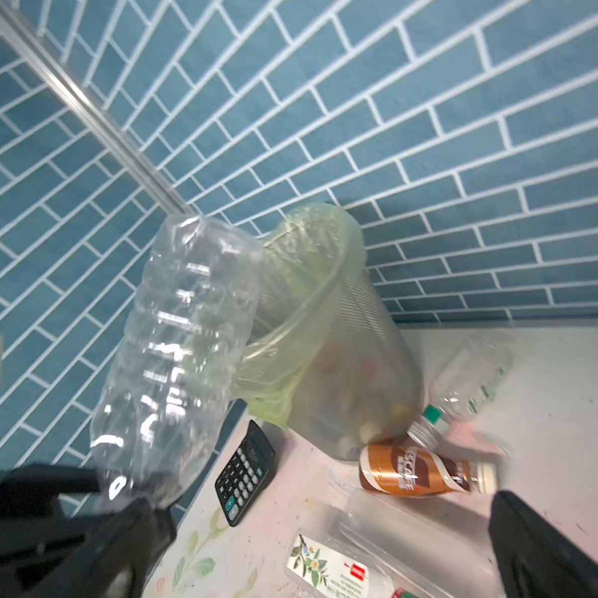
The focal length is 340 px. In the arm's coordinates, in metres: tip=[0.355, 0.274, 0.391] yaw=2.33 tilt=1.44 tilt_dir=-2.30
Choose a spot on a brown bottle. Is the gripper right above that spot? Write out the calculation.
Brown bottle: pixel (402, 471)
Where the gripper would land: below the picture
Gap right in the picture ≈ -0.071 m
Gap up in the picture ≈ 0.194 m
Picture right, in the arm's axes = (cos(yaw), sin(yaw)) = (cos(2.33), sin(2.33)) = (-0.688, 0.725)
Picture up, in the arm's axes = (-sin(yaw), cos(yaw)) = (-0.725, -0.688)
Move = gap right · picture right + gap up · picture up = -0.071 · (-0.688, 0.725) + 0.194 · (-0.725, -0.688) = (-0.092, -0.185) m
Goal = tip + move = (0.355, 0.274) + (-0.092, -0.185) = (0.263, 0.089) m
Distance to move = √((-0.092)² + (-0.185)²) = 0.207 m
Lined up (within 0.02 m)? 0.207 ≥ 0.02, so no
